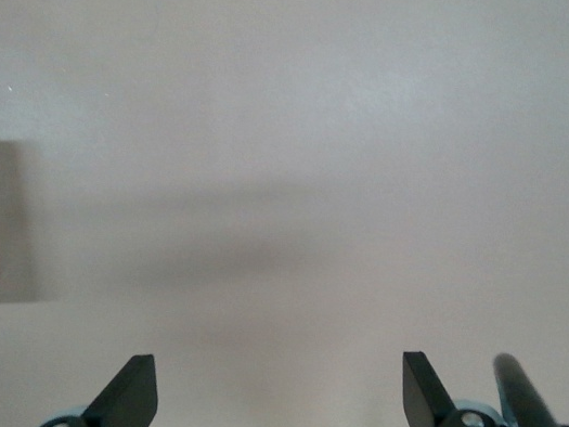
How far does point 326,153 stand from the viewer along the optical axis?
614mm

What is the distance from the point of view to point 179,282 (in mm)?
669

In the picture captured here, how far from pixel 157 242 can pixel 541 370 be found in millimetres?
645

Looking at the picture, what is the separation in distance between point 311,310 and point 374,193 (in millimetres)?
208

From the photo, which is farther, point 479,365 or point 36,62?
point 479,365

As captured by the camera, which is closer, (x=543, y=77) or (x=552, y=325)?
(x=543, y=77)

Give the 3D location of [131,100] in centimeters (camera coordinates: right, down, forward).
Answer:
(-22.2, -16.6, 62.0)

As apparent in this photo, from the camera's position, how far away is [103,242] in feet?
2.182

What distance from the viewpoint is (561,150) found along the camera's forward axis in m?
0.587

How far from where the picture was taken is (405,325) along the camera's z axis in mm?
656

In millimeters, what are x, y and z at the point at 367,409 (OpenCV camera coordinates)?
(138, 324, 689)

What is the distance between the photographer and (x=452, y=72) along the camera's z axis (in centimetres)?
57.9

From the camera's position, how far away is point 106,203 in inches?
25.68

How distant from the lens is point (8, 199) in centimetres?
66.2

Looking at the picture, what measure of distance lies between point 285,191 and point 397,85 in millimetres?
223

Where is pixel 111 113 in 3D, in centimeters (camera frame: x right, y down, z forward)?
(-25.4, -14.8, 62.5)

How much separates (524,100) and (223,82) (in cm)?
43.3

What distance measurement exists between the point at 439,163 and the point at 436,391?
21.16 inches

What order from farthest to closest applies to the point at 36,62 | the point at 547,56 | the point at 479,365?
the point at 479,365
the point at 36,62
the point at 547,56

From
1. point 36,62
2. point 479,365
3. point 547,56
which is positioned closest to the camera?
point 547,56

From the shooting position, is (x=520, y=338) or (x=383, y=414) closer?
(x=520, y=338)

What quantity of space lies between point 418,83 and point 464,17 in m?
0.108

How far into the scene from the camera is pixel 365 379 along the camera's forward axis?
67.9cm
